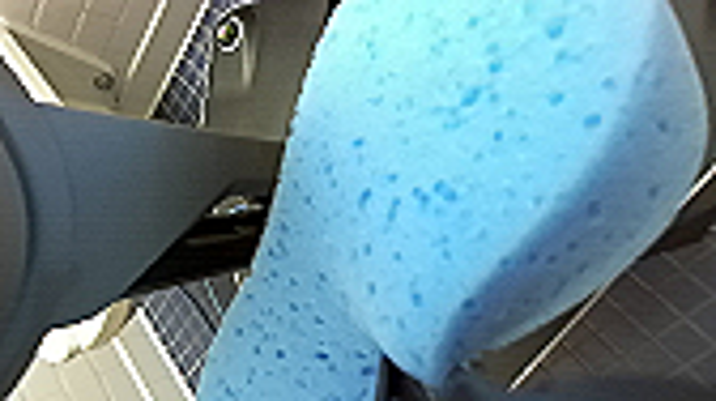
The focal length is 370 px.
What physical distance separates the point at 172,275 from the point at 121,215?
51mm

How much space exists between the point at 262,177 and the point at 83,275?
3.96 inches

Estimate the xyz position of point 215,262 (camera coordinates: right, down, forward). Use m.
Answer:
(-0.070, 0.031, 0.197)

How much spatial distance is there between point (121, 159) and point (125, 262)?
39 mm

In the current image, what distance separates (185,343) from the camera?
37.61 inches

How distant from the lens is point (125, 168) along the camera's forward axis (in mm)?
136

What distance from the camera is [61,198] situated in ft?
0.33

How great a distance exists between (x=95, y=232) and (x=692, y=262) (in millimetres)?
544

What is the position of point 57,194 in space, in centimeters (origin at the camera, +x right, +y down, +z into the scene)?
(-7.9, -0.3, 10.0)

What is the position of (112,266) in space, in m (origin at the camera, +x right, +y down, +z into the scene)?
(-0.087, 0.023, 0.137)

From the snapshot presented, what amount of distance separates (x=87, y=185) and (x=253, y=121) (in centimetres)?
46.7

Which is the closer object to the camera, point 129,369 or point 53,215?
point 53,215

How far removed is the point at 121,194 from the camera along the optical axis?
0.440ft

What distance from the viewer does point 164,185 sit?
15.2cm

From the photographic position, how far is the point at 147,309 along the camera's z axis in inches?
40.61

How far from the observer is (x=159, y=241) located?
153 millimetres

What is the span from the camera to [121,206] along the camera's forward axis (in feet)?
0.44

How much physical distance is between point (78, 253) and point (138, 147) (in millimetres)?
43

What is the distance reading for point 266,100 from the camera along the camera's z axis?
561 millimetres
